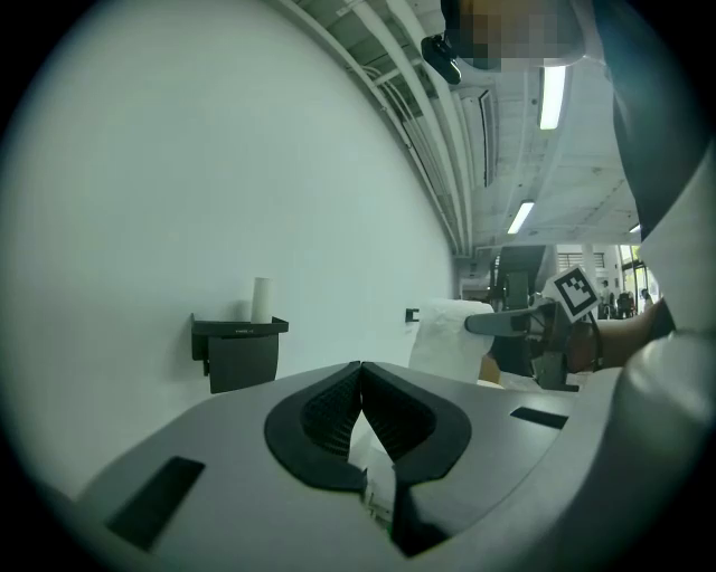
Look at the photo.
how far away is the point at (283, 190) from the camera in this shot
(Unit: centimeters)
43

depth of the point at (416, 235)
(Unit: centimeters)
155

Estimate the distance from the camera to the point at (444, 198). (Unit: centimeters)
251

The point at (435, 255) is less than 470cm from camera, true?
yes

